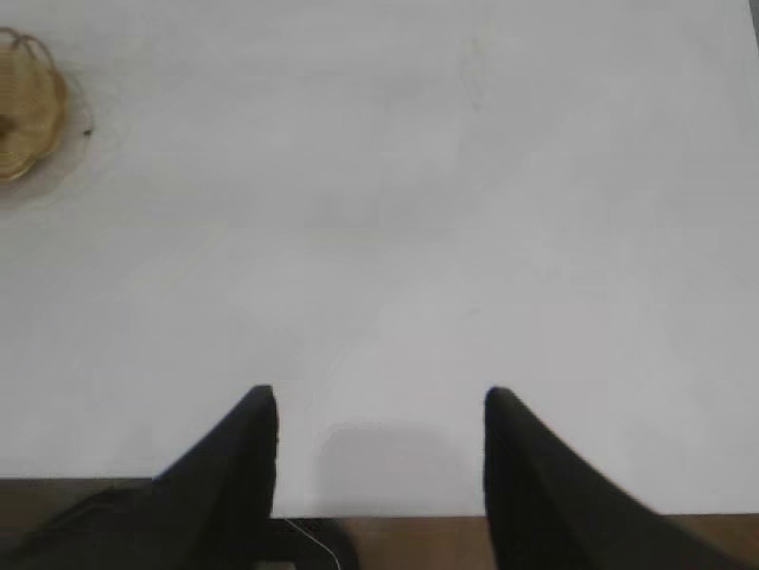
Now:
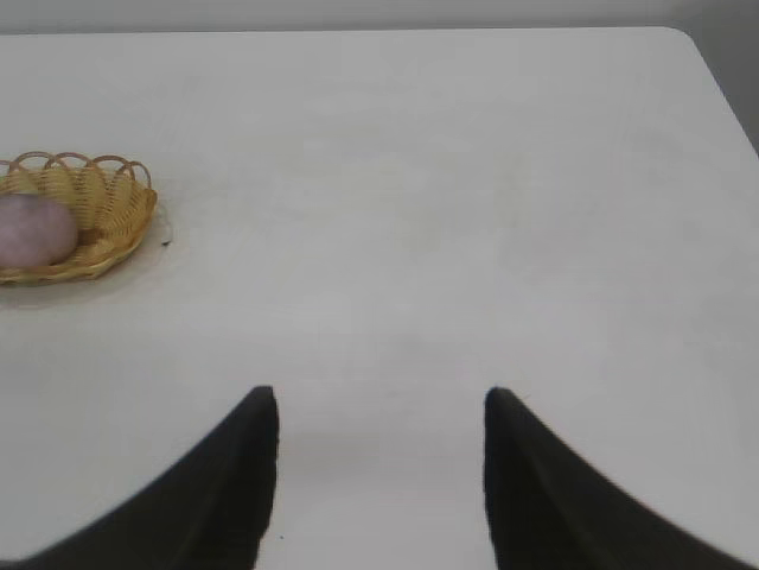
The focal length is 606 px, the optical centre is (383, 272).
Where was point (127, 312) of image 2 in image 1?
[62, 222]
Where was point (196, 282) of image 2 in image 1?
[130, 182]
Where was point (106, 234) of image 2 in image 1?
[16, 125]
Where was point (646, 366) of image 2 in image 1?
[586, 270]
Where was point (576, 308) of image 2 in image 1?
[526, 206]
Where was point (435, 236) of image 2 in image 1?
[386, 119]
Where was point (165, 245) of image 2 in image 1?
[87, 134]
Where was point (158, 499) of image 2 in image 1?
on the gripper
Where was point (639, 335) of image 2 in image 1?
[584, 236]
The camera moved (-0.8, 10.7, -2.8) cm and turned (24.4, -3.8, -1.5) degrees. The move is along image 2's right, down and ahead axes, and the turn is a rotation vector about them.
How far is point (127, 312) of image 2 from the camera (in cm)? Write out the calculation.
In image 1: (62, 222)
Lens distortion: small
With the camera's turn undone = (62, 222) rotated by (-24.4, 3.8, 1.5) degrees = (94, 478)
Shift in y = 478 - 312 = 166 px
Pixels from centre = 478 - 272 = 206 px
Depth = (focal length × move down - pixels from centre × move ahead) / shift = (606 × 10.7 - 206 × (-2.8)) / 166 = (6484.2 - (-576.8)) / 166 = 7061 / 166 = 42.5 cm
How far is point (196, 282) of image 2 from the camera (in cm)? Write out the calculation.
In image 1: (130, 182)
Lens distortion: small
With the camera's turn undone = (130, 182) rotated by (-24.4, 3.8, 1.5) degrees = (170, 438)
Shift in y = 438 - 282 = 156 px
Pixels from centre = 438 - 272 = 166 px
Depth = (focal length × move down - pixels from centre × move ahead) / shift = (606 × 10.7 - 166 × (-2.8)) / 156 = (6484.2 - (-464.8)) / 156 = 6949 / 156 = 44.5 cm
